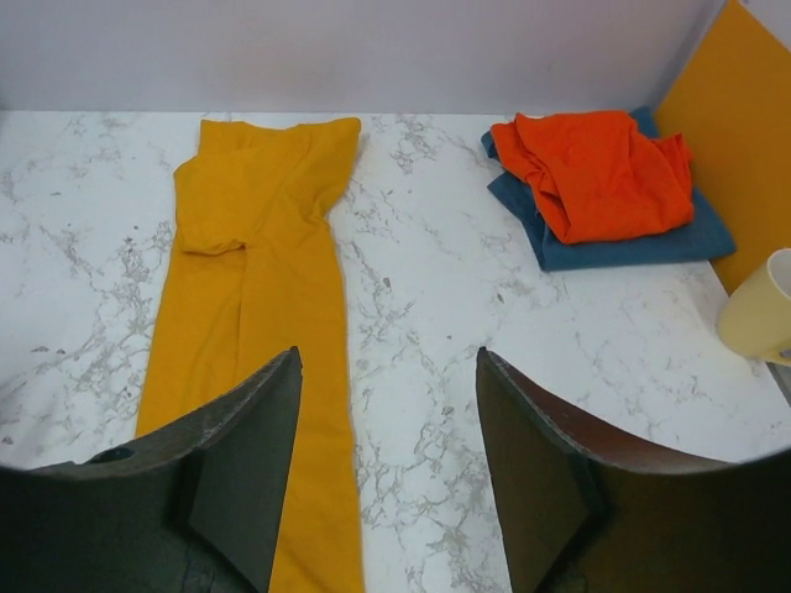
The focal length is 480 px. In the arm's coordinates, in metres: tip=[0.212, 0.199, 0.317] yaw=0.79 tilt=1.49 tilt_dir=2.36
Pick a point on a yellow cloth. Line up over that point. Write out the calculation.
Yellow cloth: at (253, 287)
Going straight down, the gripper lands at: (380, 539)
Offset right in the picture: about -0.137 m
Offset up in the picture: about 0.239 m
Picture right, in the arm's axes = (cos(yaw), sin(yaw)) = (cos(0.79), sin(0.79)) = (0.704, 0.710)
Picture up, in the arm's axes = (-sin(yaw), cos(yaw)) = (-0.710, 0.704)
Move = offset right * picture right + offset up * picture up = -0.137 * (0.704, 0.710) + 0.239 * (-0.710, 0.704) = (-0.266, 0.071) m
Goal = tip + move = (0.212, 0.199) + (-0.266, 0.071) = (-0.054, 0.270) m
Distance to move = sqrt((-0.266)^2 + 0.071^2) = 0.275 m
Lined up already (within 0.02 m)? 0.275 >= 0.02, so no
